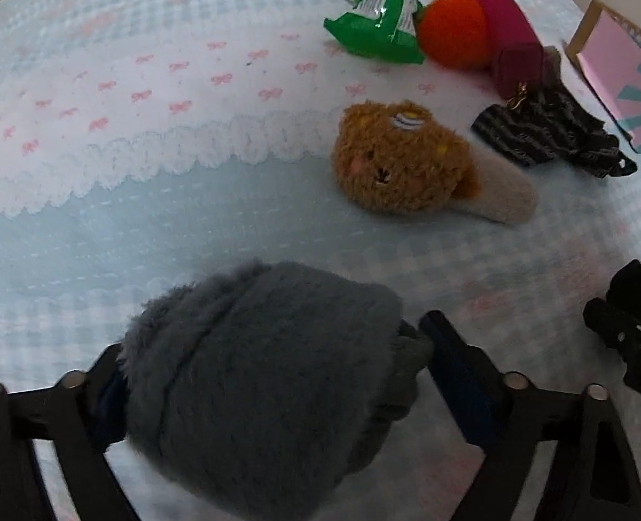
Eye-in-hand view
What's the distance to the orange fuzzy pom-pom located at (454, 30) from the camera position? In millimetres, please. 197 millimetres
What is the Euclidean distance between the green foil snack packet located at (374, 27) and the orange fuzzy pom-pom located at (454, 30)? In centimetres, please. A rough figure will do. 7 centimetres
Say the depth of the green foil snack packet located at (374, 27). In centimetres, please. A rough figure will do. 19 centimetres
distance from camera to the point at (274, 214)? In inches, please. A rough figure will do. 6 inches
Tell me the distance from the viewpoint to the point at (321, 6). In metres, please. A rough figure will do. 0.24 metres
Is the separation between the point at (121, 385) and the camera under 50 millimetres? no
